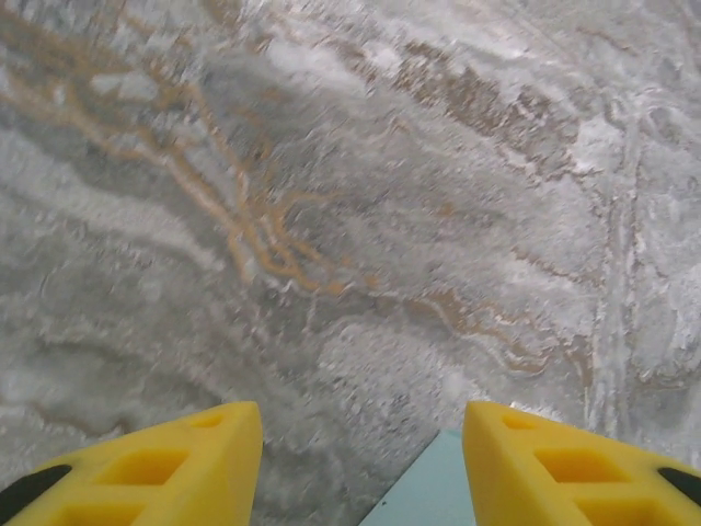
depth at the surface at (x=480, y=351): 7.5 inches
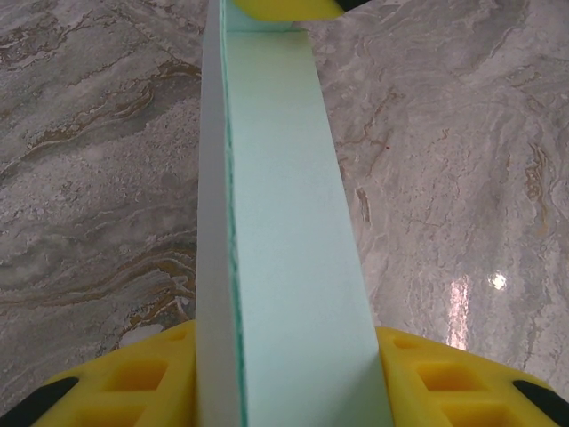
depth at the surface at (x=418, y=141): 9.8 inches
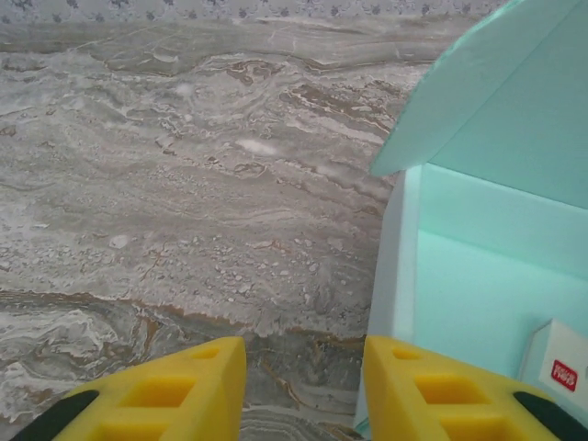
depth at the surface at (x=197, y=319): 7.0 inches
